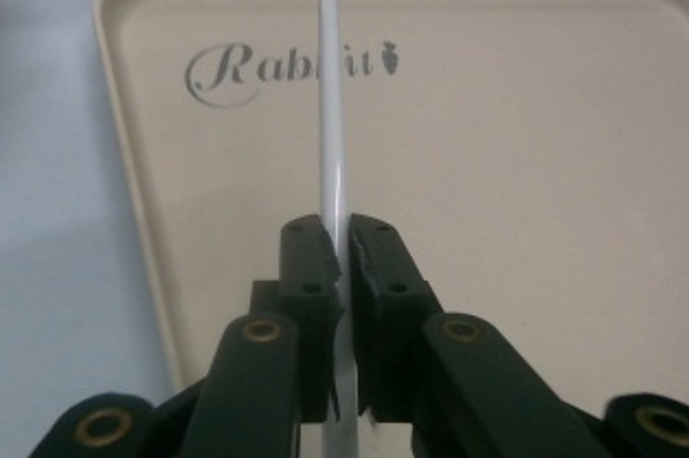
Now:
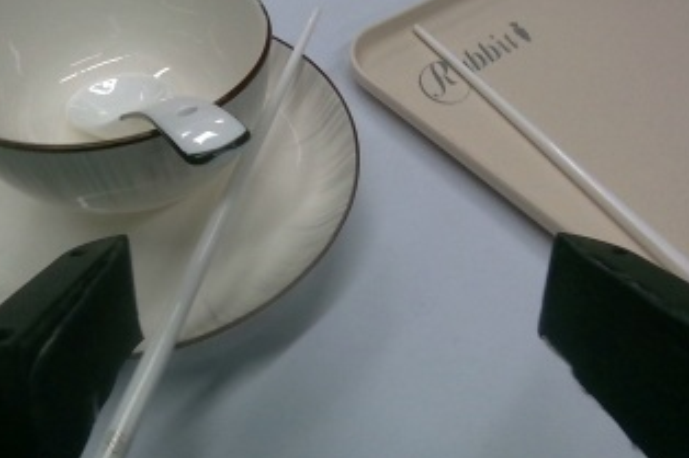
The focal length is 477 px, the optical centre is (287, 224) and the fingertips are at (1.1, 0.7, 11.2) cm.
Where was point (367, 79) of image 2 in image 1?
[100, 26]
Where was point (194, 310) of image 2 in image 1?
out of view
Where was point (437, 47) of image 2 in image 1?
[256, 28]
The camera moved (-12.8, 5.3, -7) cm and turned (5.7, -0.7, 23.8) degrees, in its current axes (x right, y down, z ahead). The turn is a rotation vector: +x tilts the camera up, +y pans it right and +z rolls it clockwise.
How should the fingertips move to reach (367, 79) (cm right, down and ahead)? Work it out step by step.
Match in image 1: (100, 26)
Lens distortion: small
Corrected for the turn = (100, 26) rotated by (-5.7, 0.7, -23.8) degrees = (59, 166)
Disparity in x = 59 - 367 = -308 px
Pixels from centre = 59 - 287 = -228 px
Depth = (focal length × move right - pixels from centre × move ahead) / disparity = (477 × (-12.8) - (-228) × (-7)) / (-308) = (-6105.6 - 1596) / (-308) = -7701.6 / (-308) = 25.0 cm
Right of the camera = (x - centre x) × depth / focal length = (367 - 287) × 25.0 / 477 = 4.2 cm
Down from the camera = (y - centre y) × depth / focal length = (79 - 224) × 25.0 / 477 = -7.6 cm
Offset = (right, down, depth) - fingertips = (4.2, -7.6, 25.0) - (1.1, 0.7, 11.2) = (3.1, -8.3, 13.8) cm
Between the fingers? no
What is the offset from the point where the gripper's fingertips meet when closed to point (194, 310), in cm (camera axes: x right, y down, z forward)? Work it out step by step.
Match in image 1: out of view, so can't triangulate
Depth by eye ≈ 17.3 cm
Right of the camera = (x - centre x) × depth / focal length = (194 - 287) × 17.3 / 477 = -3.4 cm
Down from the camera = (y - centre y) × depth / focal length = (310 - 224) × 17.3 / 477 = 3.1 cm
Offset = (right, down, depth) - fingertips = (-3.4, 3.1, 17.3) - (1.1, 0.7, 11.2) = (-4.5, 2.4, 6.1) cm
Between the fingers? no
